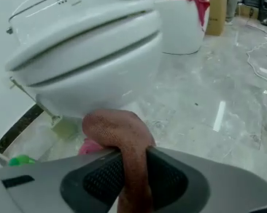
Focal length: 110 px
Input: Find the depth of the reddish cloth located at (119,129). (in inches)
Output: 4.1 inches
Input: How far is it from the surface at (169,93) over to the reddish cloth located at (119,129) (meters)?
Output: 0.517 meters
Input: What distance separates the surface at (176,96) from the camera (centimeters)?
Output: 54.7 centimeters
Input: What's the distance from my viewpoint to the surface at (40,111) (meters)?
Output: 0.744 meters
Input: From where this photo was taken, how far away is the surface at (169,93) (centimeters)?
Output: 57.0 centimeters
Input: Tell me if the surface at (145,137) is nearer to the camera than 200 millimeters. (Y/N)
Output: Y
